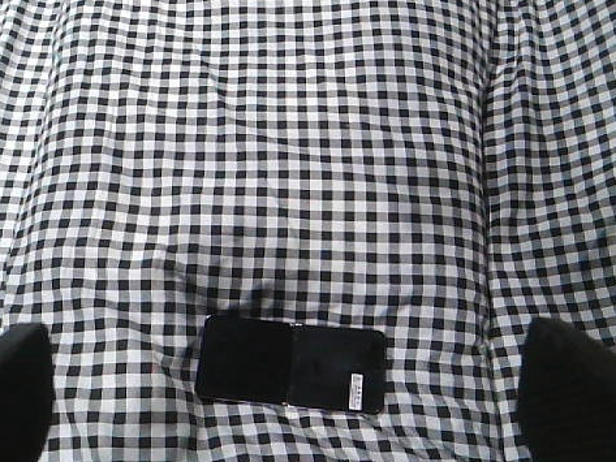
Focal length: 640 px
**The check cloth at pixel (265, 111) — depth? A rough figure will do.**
About 0.66 meters.

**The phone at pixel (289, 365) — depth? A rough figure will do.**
About 0.59 meters.

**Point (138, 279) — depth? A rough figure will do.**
About 0.58 meters.

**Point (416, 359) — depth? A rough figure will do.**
About 0.58 meters.

